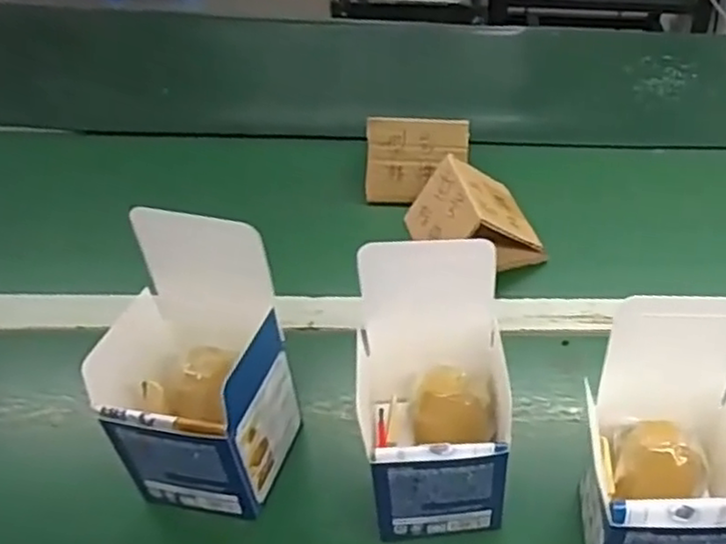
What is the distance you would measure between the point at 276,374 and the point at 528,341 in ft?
0.696

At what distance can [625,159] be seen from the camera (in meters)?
1.059

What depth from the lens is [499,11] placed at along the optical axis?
7.252ft

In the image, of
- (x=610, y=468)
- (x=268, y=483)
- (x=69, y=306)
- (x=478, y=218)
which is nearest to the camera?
(x=610, y=468)

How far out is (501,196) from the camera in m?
0.671

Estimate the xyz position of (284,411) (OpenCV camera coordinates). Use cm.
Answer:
(-5.0, 9.7, 50.1)

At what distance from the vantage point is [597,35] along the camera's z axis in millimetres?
975

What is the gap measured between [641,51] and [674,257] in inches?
15.02

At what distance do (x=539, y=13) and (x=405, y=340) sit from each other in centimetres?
240.3

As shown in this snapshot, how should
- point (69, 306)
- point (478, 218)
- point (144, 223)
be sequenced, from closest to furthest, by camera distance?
1. point (144, 223)
2. point (478, 218)
3. point (69, 306)

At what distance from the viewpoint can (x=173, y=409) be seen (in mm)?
471

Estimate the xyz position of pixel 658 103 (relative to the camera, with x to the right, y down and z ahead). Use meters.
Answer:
(0.387, -0.222, 0.862)

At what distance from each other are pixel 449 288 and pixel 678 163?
2.622ft

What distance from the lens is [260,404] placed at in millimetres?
462

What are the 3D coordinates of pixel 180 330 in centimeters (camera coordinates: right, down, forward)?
(-11.5, 3.9, 49.5)

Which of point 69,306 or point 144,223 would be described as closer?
point 144,223

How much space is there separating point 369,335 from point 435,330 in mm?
42

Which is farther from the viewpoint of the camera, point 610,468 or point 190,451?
point 190,451

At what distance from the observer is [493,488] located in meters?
0.422

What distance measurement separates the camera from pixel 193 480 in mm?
471

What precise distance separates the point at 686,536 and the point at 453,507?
0.144 metres

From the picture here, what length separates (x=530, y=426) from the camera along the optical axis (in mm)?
522

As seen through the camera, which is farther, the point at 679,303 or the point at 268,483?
the point at 268,483
